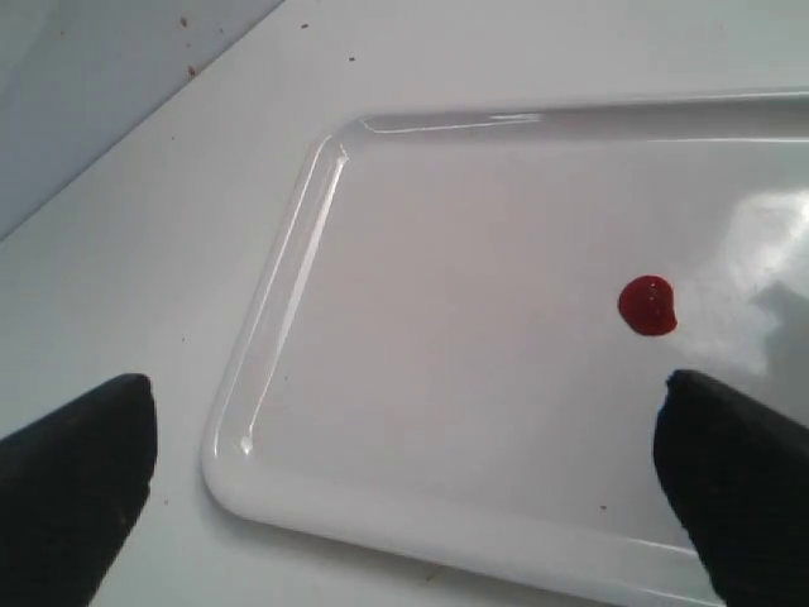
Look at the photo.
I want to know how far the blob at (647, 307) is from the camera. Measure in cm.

22.9 cm.

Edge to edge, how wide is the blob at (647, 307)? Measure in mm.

My estimate is 19 mm.

